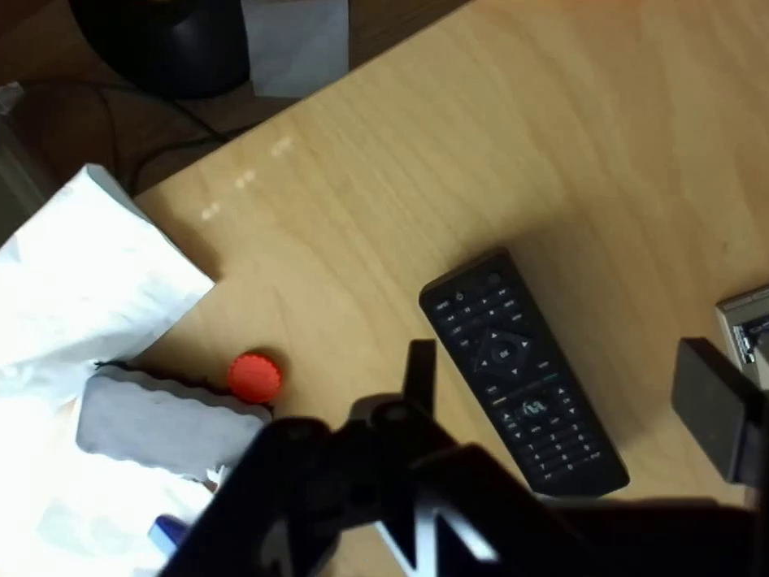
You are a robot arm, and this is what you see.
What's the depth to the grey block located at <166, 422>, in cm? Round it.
The depth is 35 centimetres.
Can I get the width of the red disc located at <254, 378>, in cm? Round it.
3 centimetres
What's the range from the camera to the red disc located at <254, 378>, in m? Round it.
0.36 metres, roughly.
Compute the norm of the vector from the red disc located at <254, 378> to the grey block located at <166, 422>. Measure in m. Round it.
Estimated: 0.06 metres.
